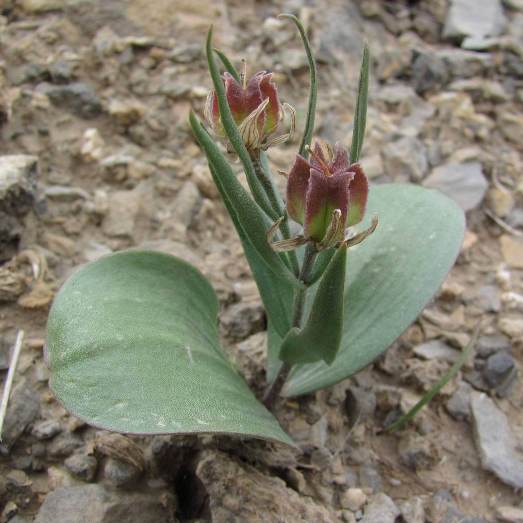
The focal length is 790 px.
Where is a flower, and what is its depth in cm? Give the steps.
Position in the image: (325, 199)
Opposite edges: (312, 241), (341, 147)
Apparent size = √((341 − 312)² + (241 − 147)²) = 98 px
True size ≈ 2.0 cm
Depth = focal length × true size / apparent size = 790 × 2.0 / 98 = 16.1 cm
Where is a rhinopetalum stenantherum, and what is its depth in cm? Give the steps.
Position in the image: (298, 278)
Opposite edges: (72, 413), (408, 184)
Apparent size = √((408 − 72)² + (413 − 184)²) = 407 px
True size ≈ 8.8 cm
Depth = focal length × true size / apparent size = 790 × 8.8 / 407 = 17.1 cm
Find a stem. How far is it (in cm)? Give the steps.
Position in the image: (294, 323)
Opposite edges: (269, 409), (313, 244)
Apparent size = √((313 − 269)² + (409 − 244)²) = 171 px
True size ≈ 4.0 cm
Depth = focal length × true size / apparent size = 790 × 4.0 / 171 = 18.5 cm
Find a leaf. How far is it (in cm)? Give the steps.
Position in the image: (147, 353)
Opposite edges: (62, 288), (294, 447)
Apparent size = √((294 − 62)² + (447 − 288)²) = 281 px
True size ≈ 6.0 cm
Depth = focal length × true size / apparent size = 790 × 6.0 / 281 = 16.9 cm
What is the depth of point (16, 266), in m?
0.229
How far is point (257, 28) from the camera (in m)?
0.347
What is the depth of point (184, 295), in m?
0.190
